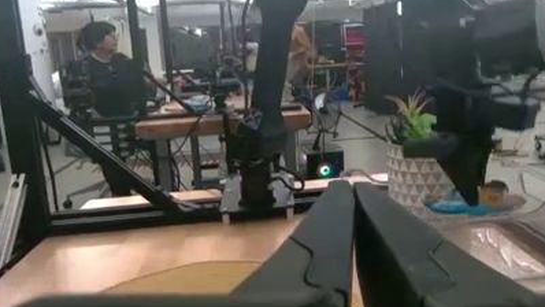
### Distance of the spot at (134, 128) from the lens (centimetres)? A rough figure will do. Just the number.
202

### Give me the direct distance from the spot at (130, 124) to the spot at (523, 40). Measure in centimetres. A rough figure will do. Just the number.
184

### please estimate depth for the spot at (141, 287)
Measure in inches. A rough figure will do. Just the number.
23

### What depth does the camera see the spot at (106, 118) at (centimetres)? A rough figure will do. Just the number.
210

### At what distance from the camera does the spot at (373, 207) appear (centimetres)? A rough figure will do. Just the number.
9

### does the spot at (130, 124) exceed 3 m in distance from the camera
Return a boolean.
False

